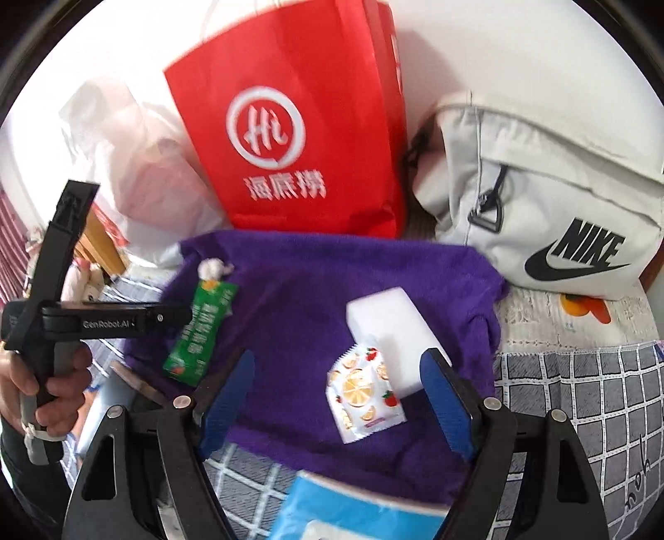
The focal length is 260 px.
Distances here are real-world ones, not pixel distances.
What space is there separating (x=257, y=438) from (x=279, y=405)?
0.149ft

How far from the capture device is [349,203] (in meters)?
0.24

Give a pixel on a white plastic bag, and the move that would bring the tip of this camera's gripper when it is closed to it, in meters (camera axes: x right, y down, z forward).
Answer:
[137,166], offset (-0.253, -0.183, 0.095)

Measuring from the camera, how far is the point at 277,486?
0.14m

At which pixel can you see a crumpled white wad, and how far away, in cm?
(214, 268), 28.9 cm

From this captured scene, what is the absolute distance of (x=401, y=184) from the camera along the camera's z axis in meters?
0.25

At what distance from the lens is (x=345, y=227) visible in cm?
26.5

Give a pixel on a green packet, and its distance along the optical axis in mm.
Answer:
(199, 332), 239 mm

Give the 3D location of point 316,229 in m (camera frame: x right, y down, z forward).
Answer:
(-0.023, -0.059, 0.278)

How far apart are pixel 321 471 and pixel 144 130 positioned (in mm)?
403

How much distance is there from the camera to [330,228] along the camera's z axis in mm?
271

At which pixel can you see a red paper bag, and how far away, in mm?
(299, 137), 200 mm

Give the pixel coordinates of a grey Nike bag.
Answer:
(552, 195)

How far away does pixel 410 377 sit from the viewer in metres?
0.15

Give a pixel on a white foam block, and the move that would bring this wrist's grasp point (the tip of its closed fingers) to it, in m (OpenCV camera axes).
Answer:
[390,324], offset (0.038, -0.006, 0.053)

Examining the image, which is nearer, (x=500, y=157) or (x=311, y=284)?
(x=500, y=157)

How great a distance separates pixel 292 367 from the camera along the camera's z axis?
8.16 inches

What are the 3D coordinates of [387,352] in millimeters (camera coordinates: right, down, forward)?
(34, 47, 166)

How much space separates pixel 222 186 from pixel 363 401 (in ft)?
0.91

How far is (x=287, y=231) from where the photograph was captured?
29.5 cm

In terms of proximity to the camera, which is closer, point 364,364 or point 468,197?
point 364,364

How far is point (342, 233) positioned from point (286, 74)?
17.1cm
